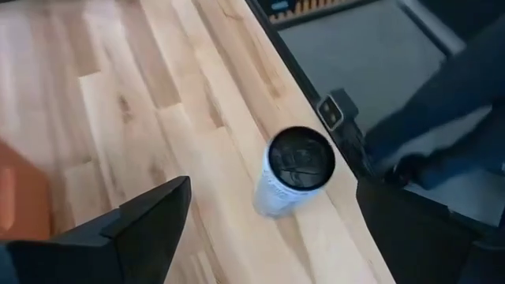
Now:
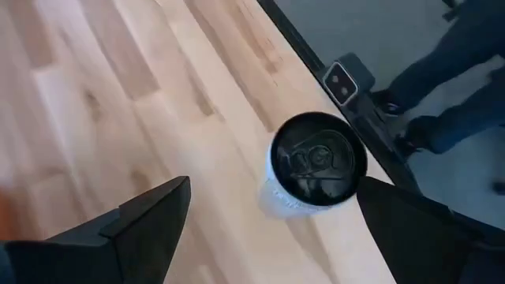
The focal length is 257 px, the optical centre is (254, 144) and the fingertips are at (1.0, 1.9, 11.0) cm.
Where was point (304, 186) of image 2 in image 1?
[290, 176]
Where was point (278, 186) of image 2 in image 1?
[271, 175]
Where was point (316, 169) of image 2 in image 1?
[299, 165]
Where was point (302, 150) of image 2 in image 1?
[290, 152]
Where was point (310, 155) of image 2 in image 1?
[295, 155]
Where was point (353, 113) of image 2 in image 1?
[339, 137]
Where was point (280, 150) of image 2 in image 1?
[274, 150]
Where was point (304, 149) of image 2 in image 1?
[291, 151]
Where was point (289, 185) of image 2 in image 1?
[280, 175]
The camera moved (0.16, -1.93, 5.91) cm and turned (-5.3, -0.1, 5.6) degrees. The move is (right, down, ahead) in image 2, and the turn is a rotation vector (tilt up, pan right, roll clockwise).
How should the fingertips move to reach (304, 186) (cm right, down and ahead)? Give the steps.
Same point in image 1: (290, 176)
Lens distortion: small
Corrected for the turn = (290, 176) rotated by (5.3, 0.1, -5.6) degrees = (292, 148)
Shift in y = 148 − 186 = -38 px
Pixels from centre = 148 − 144 = 4 px
Depth = (focal length × move down − pixels from centre × move ahead) ÷ shift = (257 × (-1.93) − 4 × 5.91) ÷ (-38) = (-496.01 − 23.64) ÷ (-38) = -519.65 ÷ (-38) = 13.7 cm
Right of the camera = (x − centre x) × depth ÷ focal length = (304 − 254) × 13.7 ÷ 257 = 2.7 cm
Down from the camera = (y − centre y) × depth ÷ focal length = (186 − 144) × 13.7 ÷ 257 = 2.2 cm
Offset = (right, down, depth) − fingertips = (2.7, 2.2, 13.7) − (1.0, 1.9, 11.0) = (1.7, 0.3, 2.7) cm
Between the fingers? no
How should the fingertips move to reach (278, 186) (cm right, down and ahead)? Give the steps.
Same point in image 1: (271, 175)
Lens distortion: small
Corrected for the turn = (271, 175) rotated by (5.3, 0.1, -5.6) degrees = (273, 149)
Shift in y = 149 − 186 = -37 px
Pixels from centre = 149 − 144 = 5 px
Depth = (focal length × move down − pixels from centre × move ahead) ÷ shift = (257 × (-1.93) − 5 × 5.91) ÷ (-37) = (-496.01 − 29.55) ÷ (-37) = -525.56 ÷ (-37) = 14.2 cm
Right of the camera = (x − centre x) × depth ÷ focal length = (278 − 254) × 14.2 ÷ 257 = 1.3 cm
Down from the camera = (y − centre y) × depth ÷ focal length = (186 − 144) × 14.2 ÷ 257 = 2.3 cm
Offset = (right, down, depth) − fingertips = (1.3, 2.3, 14.2) − (1.0, 1.9, 11.0) = (0.3, 0.4, 3.2) cm
Between the fingers? no
